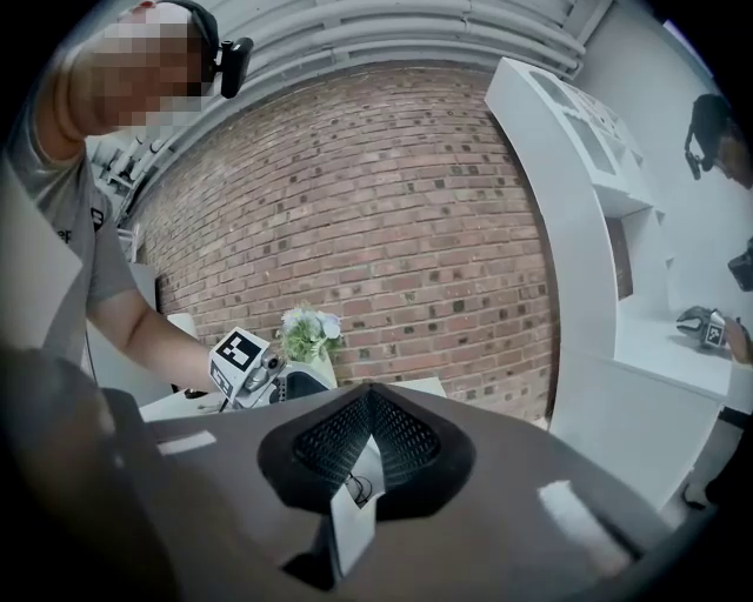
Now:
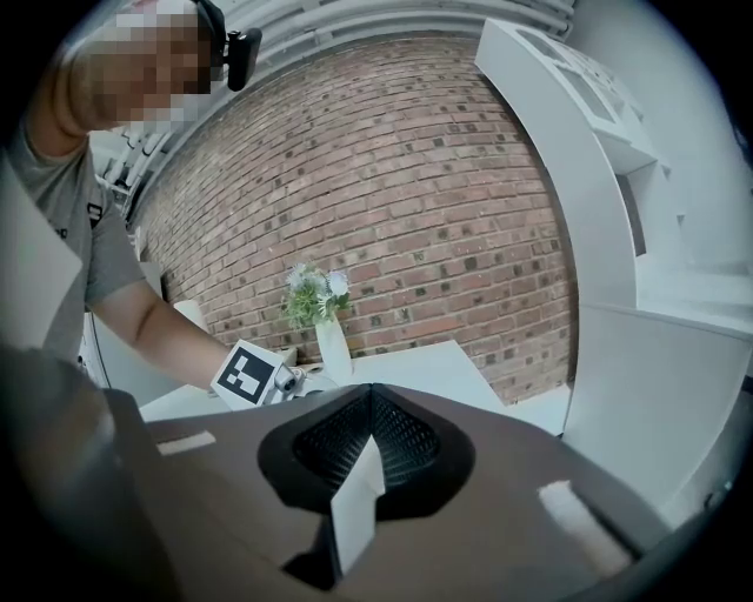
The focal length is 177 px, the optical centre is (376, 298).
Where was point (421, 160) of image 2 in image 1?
[421, 201]
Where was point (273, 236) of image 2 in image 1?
[271, 261]
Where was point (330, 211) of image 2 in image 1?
[328, 243]
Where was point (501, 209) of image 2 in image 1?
[493, 255]
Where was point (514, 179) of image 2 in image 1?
[509, 224]
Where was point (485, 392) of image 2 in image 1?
hidden
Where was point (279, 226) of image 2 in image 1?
[278, 251]
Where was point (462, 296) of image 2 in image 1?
[448, 336]
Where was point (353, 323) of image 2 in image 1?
[342, 354]
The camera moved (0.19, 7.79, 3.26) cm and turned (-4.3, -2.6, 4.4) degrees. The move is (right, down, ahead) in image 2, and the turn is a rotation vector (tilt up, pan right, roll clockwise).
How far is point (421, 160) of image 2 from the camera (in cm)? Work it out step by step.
In image 1: (421, 201)
Lens distortion: too large to triangulate
Depth by eye ≈ 53.6 cm
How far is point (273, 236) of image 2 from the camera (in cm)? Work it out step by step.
In image 1: (271, 261)
Lens distortion: too large to triangulate
Depth by eye ≈ 64.1 cm
